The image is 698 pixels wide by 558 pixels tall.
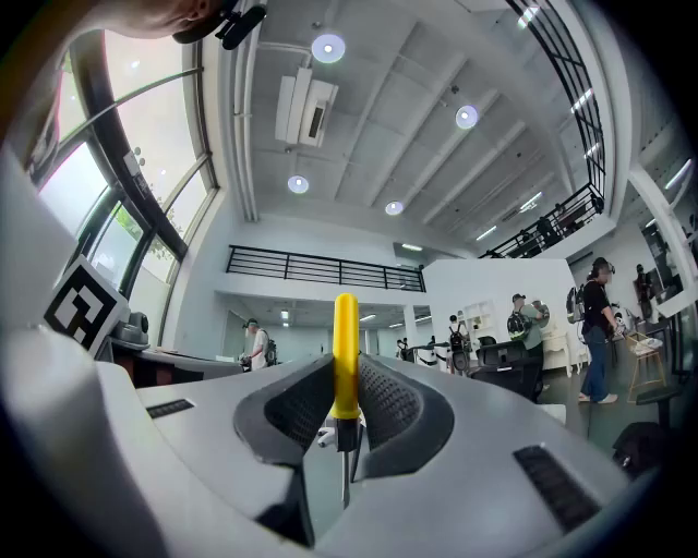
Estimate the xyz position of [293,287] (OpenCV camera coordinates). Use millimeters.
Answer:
(-1405, 280, 4030)

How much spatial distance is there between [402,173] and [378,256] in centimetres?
304.7

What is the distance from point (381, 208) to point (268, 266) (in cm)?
486.5

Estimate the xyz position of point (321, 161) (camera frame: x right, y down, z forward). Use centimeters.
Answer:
(-85.8, -344.1, 435.7)

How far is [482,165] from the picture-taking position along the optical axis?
4.114 metres

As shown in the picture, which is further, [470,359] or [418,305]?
[418,305]

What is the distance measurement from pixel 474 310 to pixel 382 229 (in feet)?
13.688

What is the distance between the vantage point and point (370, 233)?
5.881m

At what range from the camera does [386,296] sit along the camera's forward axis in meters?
4.849

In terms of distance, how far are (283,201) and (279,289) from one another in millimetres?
3157

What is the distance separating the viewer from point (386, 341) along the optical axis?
8.122 m

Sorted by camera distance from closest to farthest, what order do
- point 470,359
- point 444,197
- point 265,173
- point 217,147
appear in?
point 217,147, point 470,359, point 265,173, point 444,197

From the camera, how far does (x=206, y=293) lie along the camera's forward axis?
116.53 inches

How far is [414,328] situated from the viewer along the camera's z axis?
15.432 feet

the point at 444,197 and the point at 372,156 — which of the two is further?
the point at 444,197

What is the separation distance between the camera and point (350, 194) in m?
5.671

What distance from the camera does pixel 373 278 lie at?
517.5 centimetres
